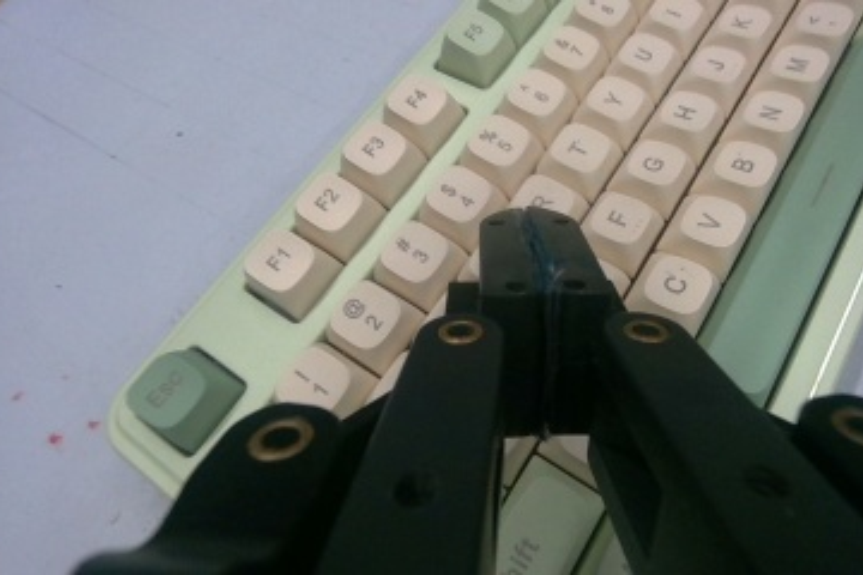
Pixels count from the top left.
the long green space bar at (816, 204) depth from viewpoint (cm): 12.2
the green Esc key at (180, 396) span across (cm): 1.9
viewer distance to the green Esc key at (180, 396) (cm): 11.4
